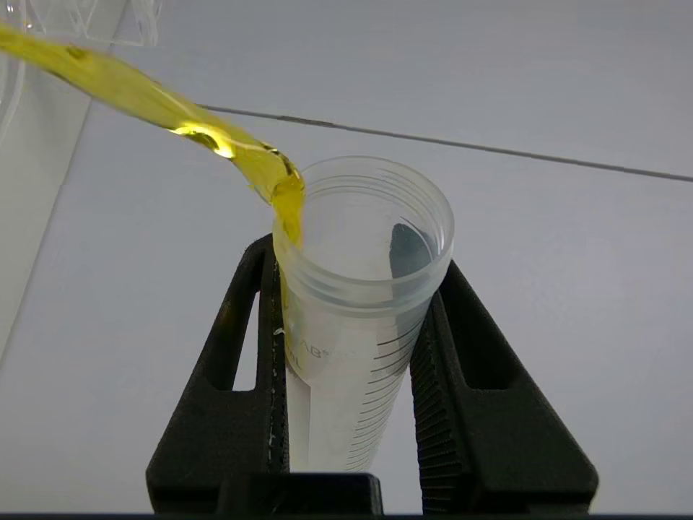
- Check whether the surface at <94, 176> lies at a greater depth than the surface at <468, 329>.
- yep
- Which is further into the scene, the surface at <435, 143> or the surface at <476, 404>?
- the surface at <435, 143>
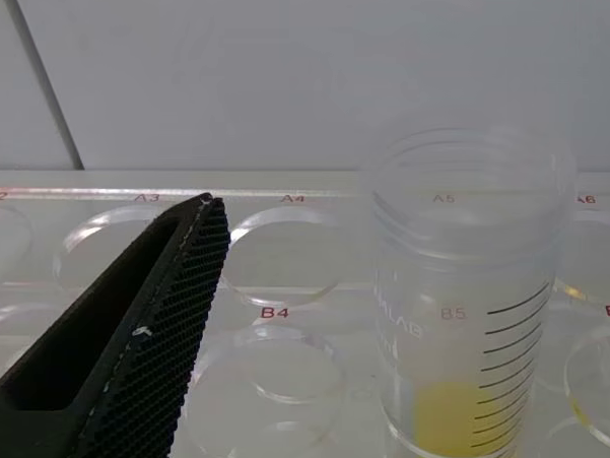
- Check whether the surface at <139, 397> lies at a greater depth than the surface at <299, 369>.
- nope
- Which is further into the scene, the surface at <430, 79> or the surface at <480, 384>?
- the surface at <430, 79>
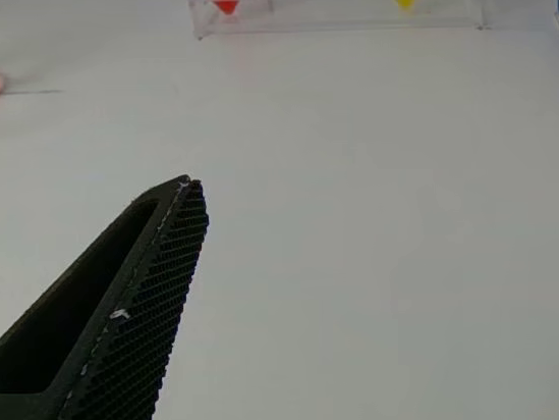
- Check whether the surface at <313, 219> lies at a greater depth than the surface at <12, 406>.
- yep
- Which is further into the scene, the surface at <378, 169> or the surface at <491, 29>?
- the surface at <491, 29>
